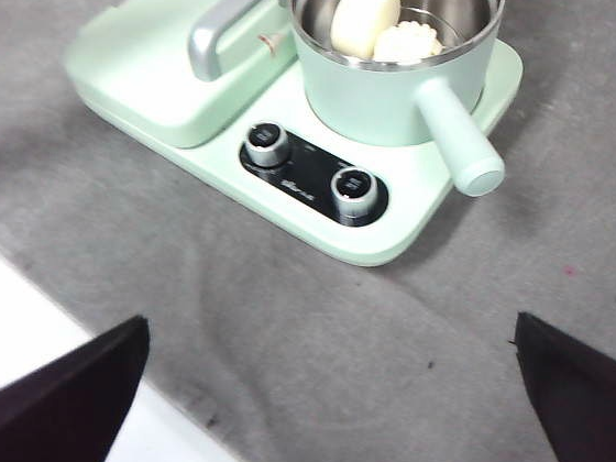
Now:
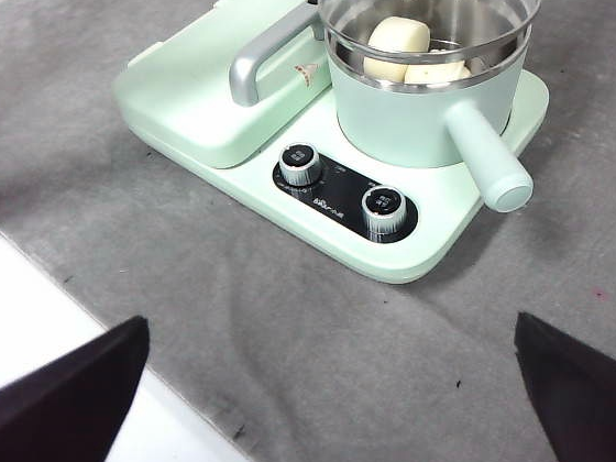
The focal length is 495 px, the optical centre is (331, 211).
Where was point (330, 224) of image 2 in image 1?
[300, 207]
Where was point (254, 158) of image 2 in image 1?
[219, 137]
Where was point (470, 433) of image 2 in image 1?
[441, 414]
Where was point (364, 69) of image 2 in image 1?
[331, 43]
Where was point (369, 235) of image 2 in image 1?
[339, 219]
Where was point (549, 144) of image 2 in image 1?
[522, 117]
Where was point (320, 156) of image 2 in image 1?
[288, 135]
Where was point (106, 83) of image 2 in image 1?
[58, 50]
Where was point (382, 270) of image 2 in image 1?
[354, 254]
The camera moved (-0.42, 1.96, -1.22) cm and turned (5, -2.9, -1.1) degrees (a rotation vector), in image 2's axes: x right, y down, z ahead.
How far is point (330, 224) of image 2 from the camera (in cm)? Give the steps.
Same point in image 1: (300, 207)
Lens distortion: small
Corrected for the turn = (300, 207) rotated by (-5, 2.9, 1.1) degrees = (325, 250)
Shift in y = 250 - 224 = 26 px
Pixels from centre = 250 - 211 = 39 px
Depth = (focal length × move down - pixels from centre × move ahead) / shift = (495 × 1.96 - 39 × (-1.22)) / 26 = (970.2 - (-47.58)) / 26 = 1017.78 / 26 = 39.1 cm
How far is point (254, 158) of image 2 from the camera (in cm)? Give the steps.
Same point in image 1: (219, 137)
Lens distortion: small
Corrected for the turn = (219, 137) rotated by (-5, 2.9, 1.1) degrees = (247, 179)
Shift in y = 179 - 158 = 21 px
Pixels from centre = 179 - 211 = -32 px
Depth = (focal length × move down - pixels from centre × move ahead) / shift = (495 × 1.96 - (-32) × (-1.22)) / 21 = (970.2 - 39.04) / 21 = 931.16 / 21 = 44.3 cm
